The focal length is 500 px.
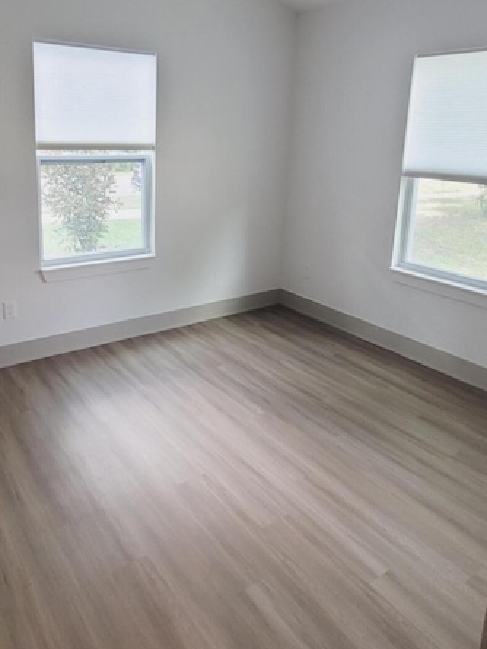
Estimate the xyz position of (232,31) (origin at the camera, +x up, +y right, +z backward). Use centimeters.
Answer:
(232, -8, -360)

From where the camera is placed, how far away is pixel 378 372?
3.68 m

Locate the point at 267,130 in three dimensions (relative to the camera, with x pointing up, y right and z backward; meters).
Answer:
(1.70, 0.21, -4.14)

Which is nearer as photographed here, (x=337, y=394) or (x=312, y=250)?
(x=337, y=394)

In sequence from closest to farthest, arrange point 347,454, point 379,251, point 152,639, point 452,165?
point 152,639
point 347,454
point 452,165
point 379,251

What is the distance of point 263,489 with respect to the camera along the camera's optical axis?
97.4 inches

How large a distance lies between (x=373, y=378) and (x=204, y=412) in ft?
4.04

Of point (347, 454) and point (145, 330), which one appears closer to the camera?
point (347, 454)

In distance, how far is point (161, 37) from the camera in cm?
324

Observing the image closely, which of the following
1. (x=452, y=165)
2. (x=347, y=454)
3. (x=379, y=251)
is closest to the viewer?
(x=347, y=454)

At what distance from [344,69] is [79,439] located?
128 inches

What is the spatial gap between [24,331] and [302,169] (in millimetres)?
2659

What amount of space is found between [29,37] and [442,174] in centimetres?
283

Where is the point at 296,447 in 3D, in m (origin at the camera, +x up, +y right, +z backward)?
(-0.60, 0.25, -2.80)

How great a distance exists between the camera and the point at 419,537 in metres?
2.31

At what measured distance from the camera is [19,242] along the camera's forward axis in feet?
10.3

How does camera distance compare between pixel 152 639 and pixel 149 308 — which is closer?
pixel 152 639

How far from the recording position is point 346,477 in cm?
261

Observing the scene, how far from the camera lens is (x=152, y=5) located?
3126mm

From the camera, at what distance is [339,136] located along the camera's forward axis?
393 centimetres

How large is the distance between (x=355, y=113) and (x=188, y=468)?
9.38ft

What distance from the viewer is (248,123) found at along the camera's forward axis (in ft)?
13.1

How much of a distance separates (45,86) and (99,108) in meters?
0.39
